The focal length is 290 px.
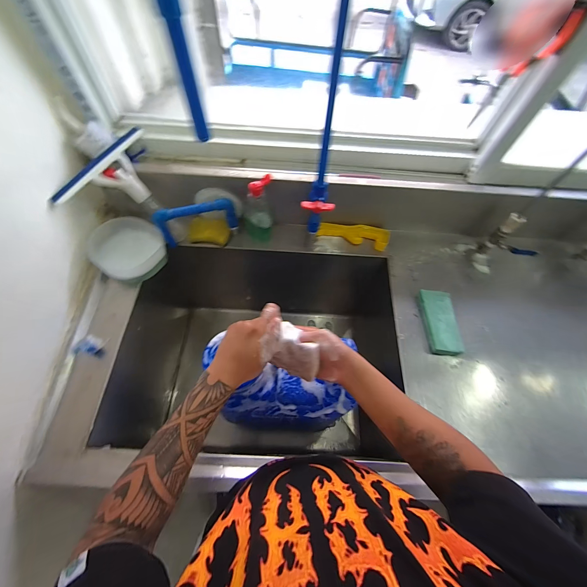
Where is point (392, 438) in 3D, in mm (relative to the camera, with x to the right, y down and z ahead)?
(139, 205, 402)

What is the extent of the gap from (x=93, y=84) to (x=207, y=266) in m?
0.603

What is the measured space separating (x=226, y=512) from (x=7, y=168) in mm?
626

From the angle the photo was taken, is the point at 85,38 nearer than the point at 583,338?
Yes

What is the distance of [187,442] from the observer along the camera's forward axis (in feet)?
1.191

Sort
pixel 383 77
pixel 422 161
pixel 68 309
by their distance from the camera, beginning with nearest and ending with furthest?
pixel 68 309 < pixel 422 161 < pixel 383 77

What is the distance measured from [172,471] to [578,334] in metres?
1.034

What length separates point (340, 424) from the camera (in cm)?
86.7

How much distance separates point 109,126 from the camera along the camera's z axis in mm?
644

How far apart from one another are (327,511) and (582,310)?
35.14 inches

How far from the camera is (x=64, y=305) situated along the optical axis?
1.919 ft

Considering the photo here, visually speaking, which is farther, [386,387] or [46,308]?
[46,308]

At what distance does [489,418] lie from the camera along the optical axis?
0.559 meters

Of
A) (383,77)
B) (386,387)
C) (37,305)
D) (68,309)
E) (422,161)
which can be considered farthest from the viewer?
(383,77)

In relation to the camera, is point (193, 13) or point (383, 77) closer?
point (193, 13)

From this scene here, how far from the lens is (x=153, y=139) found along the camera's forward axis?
25.40 inches

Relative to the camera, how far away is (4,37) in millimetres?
459

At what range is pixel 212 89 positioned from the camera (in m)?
0.888

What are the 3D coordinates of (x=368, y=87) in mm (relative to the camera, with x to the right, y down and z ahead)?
(532, -1465, 2029)

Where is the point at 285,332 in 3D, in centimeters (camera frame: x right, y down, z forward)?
(-1.1, 5.9, 42.7)

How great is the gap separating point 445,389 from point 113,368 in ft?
2.253

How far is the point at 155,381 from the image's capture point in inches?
39.15

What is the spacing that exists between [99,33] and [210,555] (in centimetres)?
94.0
